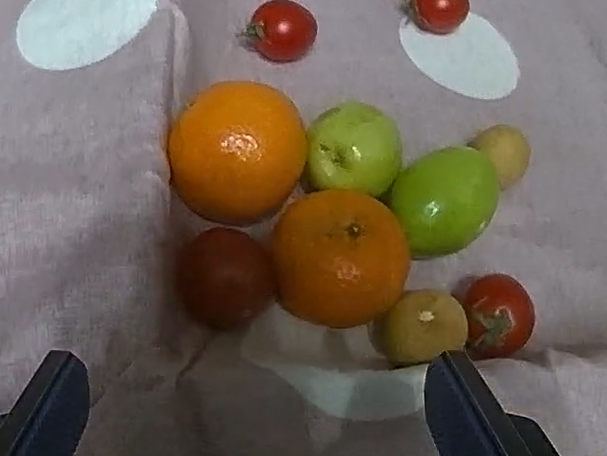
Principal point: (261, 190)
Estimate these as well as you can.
Output the position of the dark red plum relative to the camera: x, y, z in inches, axes x right, y down, z forward.
Answer: [-0.4, 0.8, 6.6]
